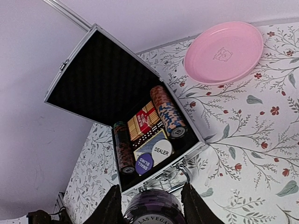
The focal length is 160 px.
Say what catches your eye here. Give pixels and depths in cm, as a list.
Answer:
- case handle [180, 179]: 27.1 cm

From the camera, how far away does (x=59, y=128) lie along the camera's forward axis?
602 millimetres

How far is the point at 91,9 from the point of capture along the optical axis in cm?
51.1

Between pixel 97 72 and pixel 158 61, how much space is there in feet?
0.844

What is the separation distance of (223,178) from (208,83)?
0.176m

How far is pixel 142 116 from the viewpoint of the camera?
38.9 cm

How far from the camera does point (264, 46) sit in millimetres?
262

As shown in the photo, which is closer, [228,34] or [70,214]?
[228,34]

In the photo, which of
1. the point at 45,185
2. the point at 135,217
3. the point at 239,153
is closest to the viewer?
the point at 135,217

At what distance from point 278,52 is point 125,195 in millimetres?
457

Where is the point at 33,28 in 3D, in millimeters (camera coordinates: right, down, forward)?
(-484, -344, 475)

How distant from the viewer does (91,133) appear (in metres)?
0.611

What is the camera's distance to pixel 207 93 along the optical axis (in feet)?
1.045

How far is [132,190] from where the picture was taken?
29.7 centimetres

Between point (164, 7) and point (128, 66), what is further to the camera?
point (164, 7)

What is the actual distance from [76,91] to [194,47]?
310 millimetres

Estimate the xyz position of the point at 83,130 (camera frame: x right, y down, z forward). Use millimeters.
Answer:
(-301, 87, 674)

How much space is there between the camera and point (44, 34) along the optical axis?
1.680ft
